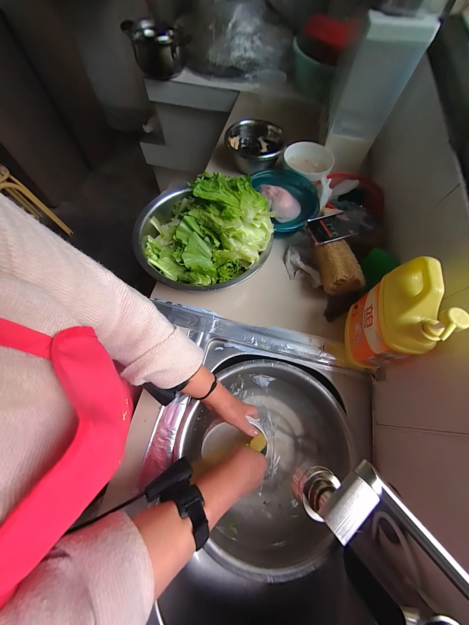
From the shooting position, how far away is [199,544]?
0.289 m

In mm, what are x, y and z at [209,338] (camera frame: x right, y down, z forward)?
(-58, 60, 526)

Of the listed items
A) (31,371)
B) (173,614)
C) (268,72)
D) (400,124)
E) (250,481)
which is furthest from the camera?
(268,72)

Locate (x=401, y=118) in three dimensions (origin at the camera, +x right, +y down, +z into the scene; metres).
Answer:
(0.485, -0.566, 0.654)

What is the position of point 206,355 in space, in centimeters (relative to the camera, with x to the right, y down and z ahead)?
(-6.3, 9.8, 51.4)

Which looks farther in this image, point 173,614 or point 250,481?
point 173,614

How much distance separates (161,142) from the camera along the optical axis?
4.587 ft

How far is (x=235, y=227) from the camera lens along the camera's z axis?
0.467m

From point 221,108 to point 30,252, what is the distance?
51.65 inches

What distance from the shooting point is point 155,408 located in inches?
18.04

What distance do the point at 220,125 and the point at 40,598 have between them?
1494 millimetres

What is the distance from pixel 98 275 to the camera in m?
0.262

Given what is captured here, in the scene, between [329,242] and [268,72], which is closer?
[329,242]

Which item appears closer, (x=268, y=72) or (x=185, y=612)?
(x=185, y=612)

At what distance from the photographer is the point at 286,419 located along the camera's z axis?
20.71 inches

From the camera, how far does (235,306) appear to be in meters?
0.669

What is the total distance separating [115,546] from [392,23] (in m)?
1.016

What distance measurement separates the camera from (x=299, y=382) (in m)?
0.498

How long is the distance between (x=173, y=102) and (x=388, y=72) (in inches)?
37.64

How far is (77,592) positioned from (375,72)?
3.496 ft

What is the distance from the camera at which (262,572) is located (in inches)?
14.46

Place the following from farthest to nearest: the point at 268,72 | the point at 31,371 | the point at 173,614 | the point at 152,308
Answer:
the point at 268,72, the point at 173,614, the point at 152,308, the point at 31,371

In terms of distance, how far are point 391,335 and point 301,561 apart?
403mm
